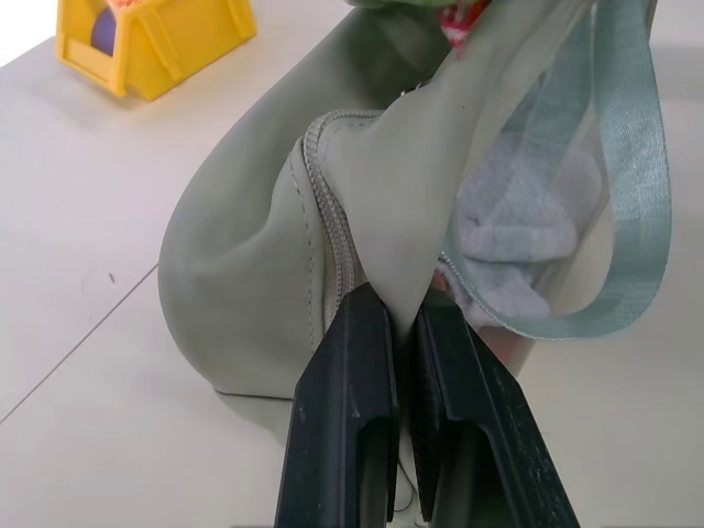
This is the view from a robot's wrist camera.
[request] Figure out whether the spot at (496, 364) or the spot at (75, 392) is nearer the camera.
(A) the spot at (75, 392)
(B) the spot at (496, 364)
[reply] B
[request] Does the spot at (393, 318) appear closer to the camera than the spot at (267, 36) in this picture?
(A) Yes
(B) No
[reply] A
[request] How much distance separates the camera from the spot at (183, 254)?
(A) 320 mm
(B) 98 mm
(C) 54 mm
(D) 177 mm
[reply] B
[request] Need depth of the spot at (165, 87) from the camera.
(A) 402 mm
(B) 651 mm
[reply] A
[request] If I'm looking through this camera, how far away is the spot at (265, 329)?
(A) 105 mm
(B) 403 mm
(C) 206 mm
[reply] A
[request] Say how far the spot at (393, 318) is from the spot at (183, 254).
(A) 84 mm
(B) 50 mm
[reply] B
